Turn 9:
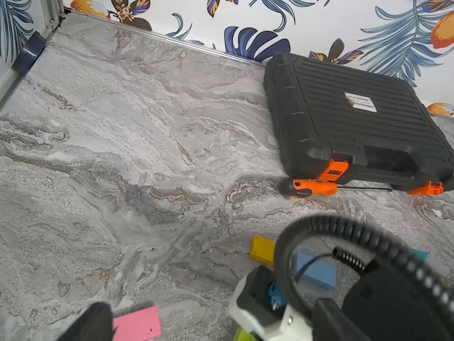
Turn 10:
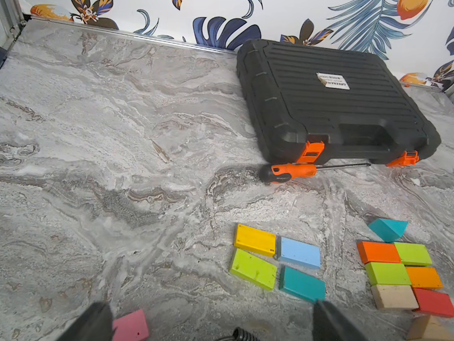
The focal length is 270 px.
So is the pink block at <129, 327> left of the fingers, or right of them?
Left.
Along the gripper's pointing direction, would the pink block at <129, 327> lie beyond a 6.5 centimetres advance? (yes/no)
Yes.
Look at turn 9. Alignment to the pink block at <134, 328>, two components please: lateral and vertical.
Left by 8.7 centimetres and down by 20.2 centimetres.
